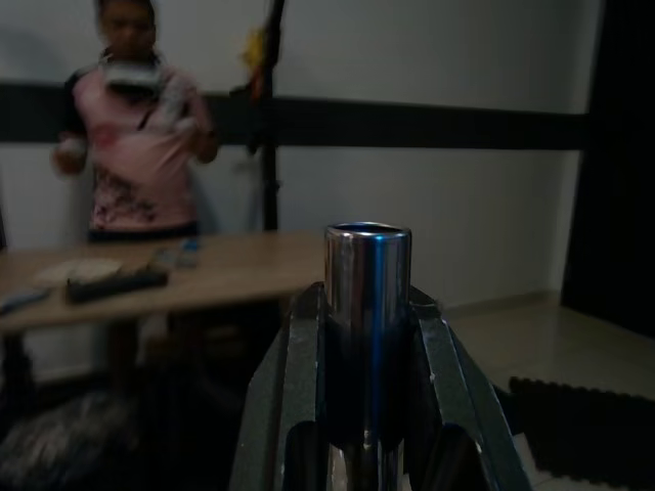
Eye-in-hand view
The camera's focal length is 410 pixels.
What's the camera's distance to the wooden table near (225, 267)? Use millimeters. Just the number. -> 920
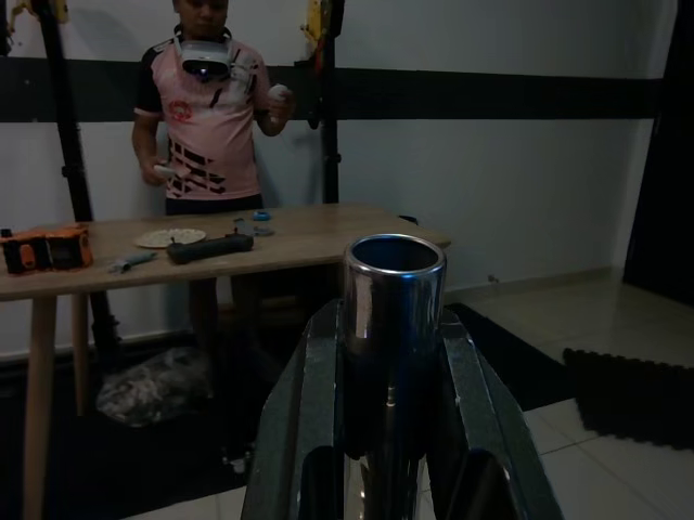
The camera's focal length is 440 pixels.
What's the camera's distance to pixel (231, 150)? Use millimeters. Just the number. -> 1264
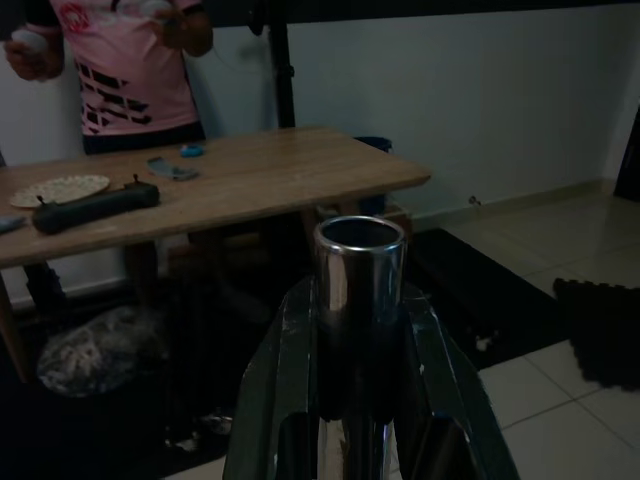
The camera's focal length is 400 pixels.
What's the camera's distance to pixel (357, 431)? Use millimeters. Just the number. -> 85
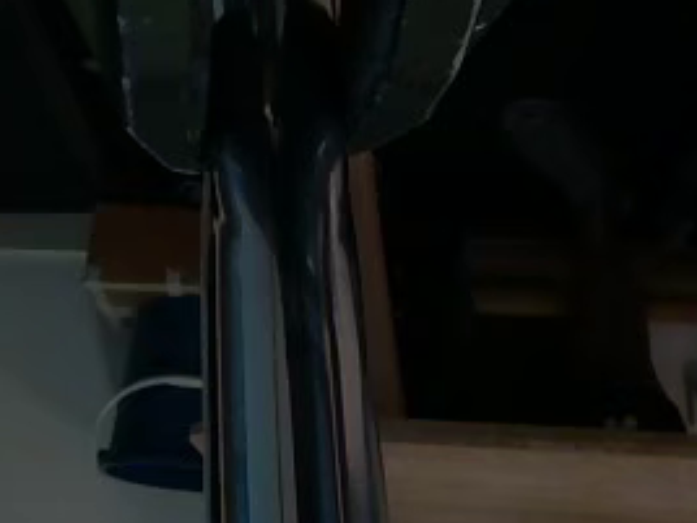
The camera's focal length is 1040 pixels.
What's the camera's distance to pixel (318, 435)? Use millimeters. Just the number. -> 85
